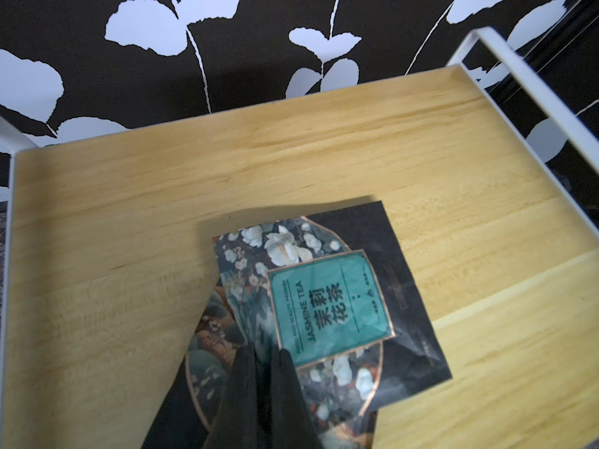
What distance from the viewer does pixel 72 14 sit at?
0.794 feet

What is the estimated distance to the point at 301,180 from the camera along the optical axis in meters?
0.14

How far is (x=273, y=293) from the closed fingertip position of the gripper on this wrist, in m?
0.02

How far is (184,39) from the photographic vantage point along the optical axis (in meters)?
0.30

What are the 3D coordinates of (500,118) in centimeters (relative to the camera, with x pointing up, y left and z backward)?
(6.6, -13.3, -18.0)

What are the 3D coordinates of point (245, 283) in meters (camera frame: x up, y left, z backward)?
(-0.024, 0.024, -0.108)

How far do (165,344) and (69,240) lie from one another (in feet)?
0.21

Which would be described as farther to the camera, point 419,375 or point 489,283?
point 489,283

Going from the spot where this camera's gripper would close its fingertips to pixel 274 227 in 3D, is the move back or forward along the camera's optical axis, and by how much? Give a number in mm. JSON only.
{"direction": "forward", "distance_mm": 25}

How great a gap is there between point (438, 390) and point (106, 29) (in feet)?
1.38

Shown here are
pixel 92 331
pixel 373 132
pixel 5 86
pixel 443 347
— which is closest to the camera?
pixel 92 331

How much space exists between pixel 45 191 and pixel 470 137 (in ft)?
0.79

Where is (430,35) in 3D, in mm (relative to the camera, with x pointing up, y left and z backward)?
(299, -219, -442)

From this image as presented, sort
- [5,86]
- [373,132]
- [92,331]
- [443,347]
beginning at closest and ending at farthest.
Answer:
1. [92,331]
2. [443,347]
3. [373,132]
4. [5,86]

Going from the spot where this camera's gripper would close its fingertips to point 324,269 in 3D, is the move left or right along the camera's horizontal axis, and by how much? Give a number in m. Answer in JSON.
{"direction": "right", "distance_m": 0.020}

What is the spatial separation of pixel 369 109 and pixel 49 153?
182 millimetres

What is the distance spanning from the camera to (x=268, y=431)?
64 mm

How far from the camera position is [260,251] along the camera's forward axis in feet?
0.38

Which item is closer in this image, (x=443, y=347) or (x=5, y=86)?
(x=443, y=347)

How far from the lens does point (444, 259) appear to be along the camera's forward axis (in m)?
0.14

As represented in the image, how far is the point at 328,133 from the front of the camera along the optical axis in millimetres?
151

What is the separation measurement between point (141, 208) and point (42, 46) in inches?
12.38

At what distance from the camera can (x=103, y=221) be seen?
0.11 metres

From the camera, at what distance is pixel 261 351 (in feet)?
0.32

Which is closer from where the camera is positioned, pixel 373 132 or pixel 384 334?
pixel 384 334

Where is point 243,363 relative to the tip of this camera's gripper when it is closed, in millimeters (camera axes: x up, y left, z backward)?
(7, 9, 16)

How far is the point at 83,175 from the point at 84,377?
0.09 m
